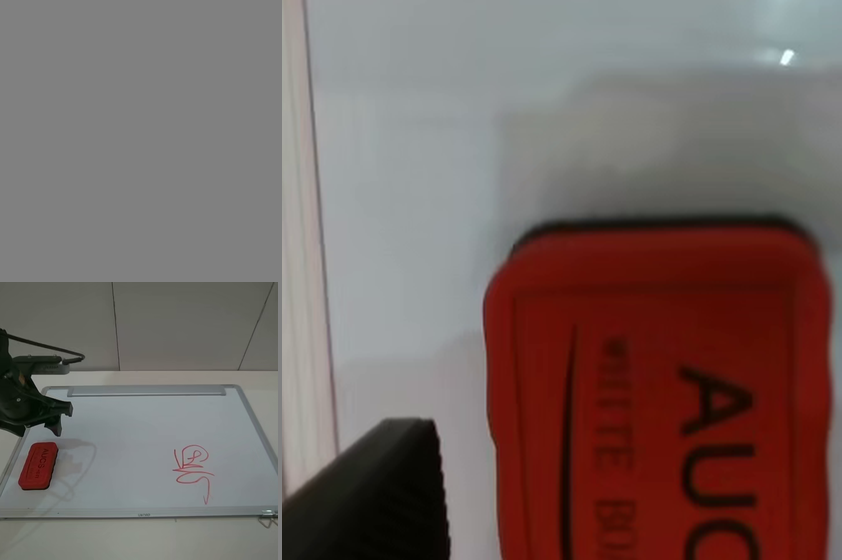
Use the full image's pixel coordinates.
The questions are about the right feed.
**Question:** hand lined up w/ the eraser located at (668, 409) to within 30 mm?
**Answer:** yes

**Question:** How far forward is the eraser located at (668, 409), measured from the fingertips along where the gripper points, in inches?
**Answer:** 1.1

